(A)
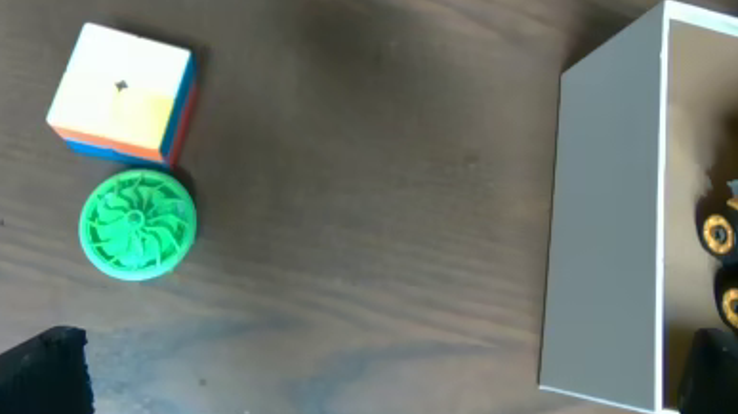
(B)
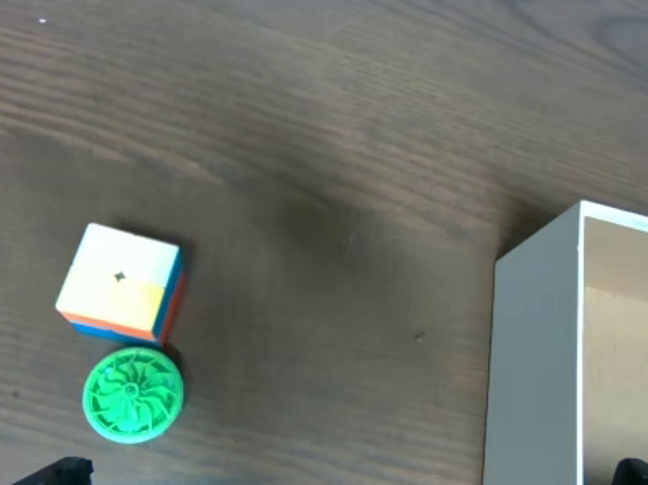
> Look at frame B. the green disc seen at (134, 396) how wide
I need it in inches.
I'd estimate 2.0 in.
